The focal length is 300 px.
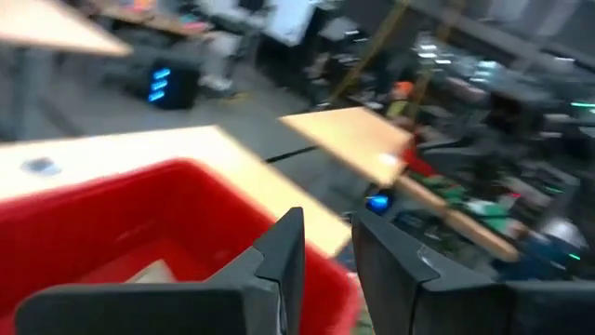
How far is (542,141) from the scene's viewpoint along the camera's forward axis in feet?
0.94

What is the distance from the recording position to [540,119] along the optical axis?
0.945ft

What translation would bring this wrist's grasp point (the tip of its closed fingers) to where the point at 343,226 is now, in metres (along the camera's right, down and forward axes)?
(0.144, 0.178, 0.963)

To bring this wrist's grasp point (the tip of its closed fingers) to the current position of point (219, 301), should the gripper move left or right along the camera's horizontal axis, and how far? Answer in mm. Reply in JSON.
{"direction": "left", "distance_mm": 19}

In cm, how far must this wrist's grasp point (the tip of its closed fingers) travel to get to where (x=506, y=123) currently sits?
29.3

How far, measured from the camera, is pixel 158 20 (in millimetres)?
2518

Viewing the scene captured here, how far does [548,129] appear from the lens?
0.28m

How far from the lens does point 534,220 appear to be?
0.28 metres

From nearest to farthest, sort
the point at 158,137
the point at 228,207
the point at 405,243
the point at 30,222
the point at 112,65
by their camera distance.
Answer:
the point at 405,243 → the point at 30,222 → the point at 228,207 → the point at 158,137 → the point at 112,65

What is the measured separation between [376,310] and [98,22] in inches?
119.13

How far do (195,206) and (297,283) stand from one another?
56.2 centimetres

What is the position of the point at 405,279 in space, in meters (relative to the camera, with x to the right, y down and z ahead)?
(0.022, 0.023, 0.063)

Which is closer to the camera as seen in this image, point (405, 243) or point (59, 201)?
point (405, 243)

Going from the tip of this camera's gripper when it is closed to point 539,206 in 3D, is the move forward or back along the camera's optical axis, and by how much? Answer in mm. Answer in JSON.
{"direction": "forward", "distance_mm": 164}

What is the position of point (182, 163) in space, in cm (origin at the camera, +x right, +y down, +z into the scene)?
(-23.0, -1.5, 58.9)

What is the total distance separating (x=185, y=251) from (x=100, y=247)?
0.539ft

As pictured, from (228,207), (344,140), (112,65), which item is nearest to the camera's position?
(228,207)

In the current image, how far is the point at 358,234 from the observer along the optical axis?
9.6 centimetres

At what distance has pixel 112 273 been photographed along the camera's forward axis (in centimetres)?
52.3

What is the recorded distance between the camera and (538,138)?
0.29 meters

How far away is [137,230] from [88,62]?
3.16m

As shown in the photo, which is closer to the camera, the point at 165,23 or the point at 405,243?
the point at 405,243

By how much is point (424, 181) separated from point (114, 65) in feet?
9.82

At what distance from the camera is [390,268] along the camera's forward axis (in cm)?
7.1

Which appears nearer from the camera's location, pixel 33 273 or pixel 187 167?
pixel 33 273

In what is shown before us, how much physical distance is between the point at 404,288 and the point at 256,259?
3.3cm

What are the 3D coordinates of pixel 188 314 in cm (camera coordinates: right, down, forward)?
(-1.3, 1.7, 3.6)
